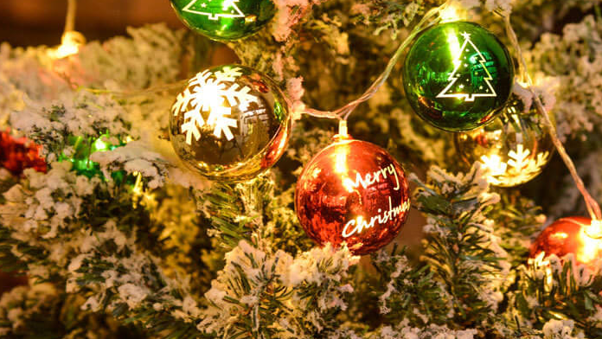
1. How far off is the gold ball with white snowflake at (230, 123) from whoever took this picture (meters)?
0.541 m
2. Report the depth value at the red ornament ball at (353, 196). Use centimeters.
55.4 cm
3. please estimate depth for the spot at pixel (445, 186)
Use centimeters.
58.3 cm
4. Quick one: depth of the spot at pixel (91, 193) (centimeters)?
61.4 cm
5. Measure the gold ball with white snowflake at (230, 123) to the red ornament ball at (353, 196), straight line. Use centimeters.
7.3 cm
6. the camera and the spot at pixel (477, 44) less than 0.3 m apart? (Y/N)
N
